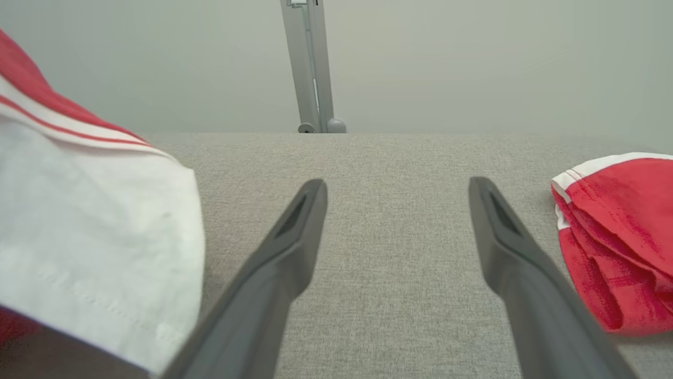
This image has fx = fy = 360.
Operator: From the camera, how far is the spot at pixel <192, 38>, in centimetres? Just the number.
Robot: 67
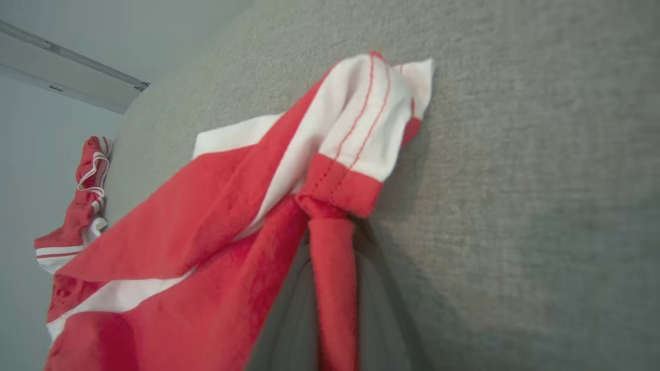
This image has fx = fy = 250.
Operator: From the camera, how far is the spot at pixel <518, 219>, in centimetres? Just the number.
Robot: 7
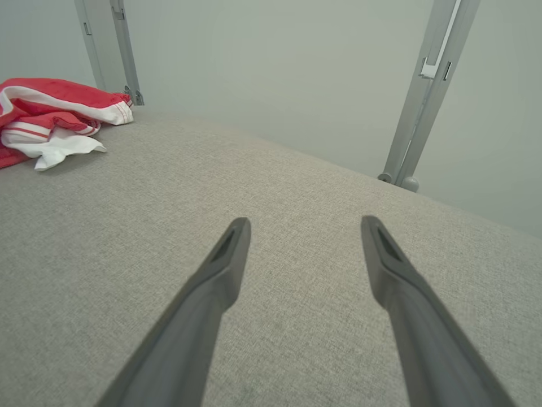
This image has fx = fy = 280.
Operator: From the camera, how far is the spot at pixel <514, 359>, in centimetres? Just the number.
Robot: 18
